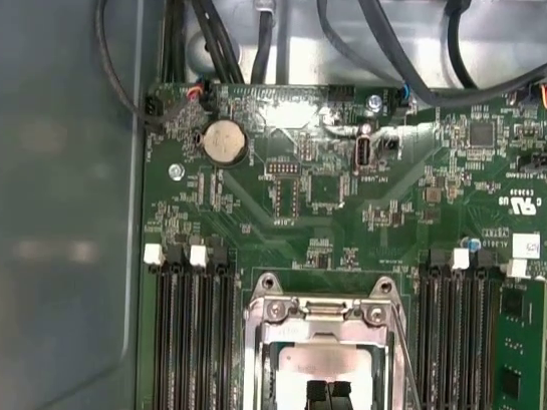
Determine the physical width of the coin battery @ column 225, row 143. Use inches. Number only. 0.8
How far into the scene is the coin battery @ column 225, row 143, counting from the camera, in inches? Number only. 7.3
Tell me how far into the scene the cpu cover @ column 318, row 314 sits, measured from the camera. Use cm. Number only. 18.3
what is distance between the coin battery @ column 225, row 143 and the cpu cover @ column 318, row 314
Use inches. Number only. 3.6
